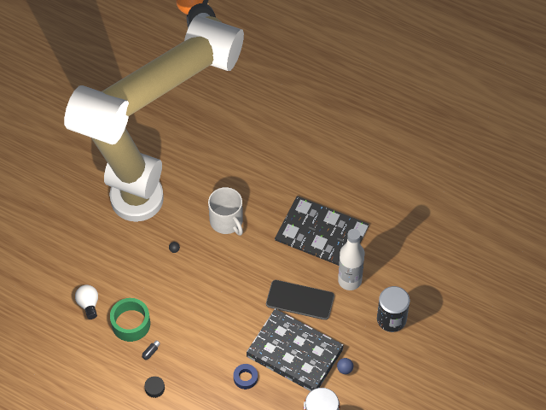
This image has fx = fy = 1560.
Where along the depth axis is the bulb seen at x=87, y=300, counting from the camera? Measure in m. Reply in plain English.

The range from the camera to the bulb seen at x=87, y=300 is 3.84m.

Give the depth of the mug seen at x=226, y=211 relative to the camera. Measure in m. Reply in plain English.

The z-distance from the camera to the mug seen at x=226, y=211 is 4.02m.

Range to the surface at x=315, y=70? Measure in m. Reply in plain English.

The range from the camera to the surface at x=315, y=70 is 4.25m.

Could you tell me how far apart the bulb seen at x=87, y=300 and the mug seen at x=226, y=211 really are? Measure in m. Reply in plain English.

A straight line from the bulb seen at x=87, y=300 to the mug seen at x=226, y=211 would be 0.44m long.

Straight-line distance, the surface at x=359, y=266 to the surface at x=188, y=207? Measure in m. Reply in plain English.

The distance of the surface at x=359, y=266 from the surface at x=188, y=207 is about 0.50m.

